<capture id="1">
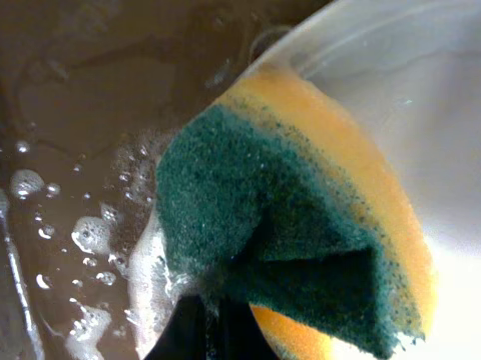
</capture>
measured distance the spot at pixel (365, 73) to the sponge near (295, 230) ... 4.9 centimeters.
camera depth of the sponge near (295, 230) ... 8.8 centimeters.
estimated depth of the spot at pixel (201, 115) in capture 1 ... 9.0 centimeters.
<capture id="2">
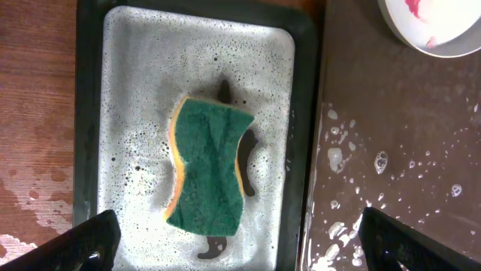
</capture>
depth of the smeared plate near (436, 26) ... 27.7 centimeters.
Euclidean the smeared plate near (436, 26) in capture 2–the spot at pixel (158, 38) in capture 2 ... 30.6 centimeters.
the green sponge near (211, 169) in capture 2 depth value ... 21.1 centimeters.
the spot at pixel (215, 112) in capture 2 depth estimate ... 20.8 centimeters.
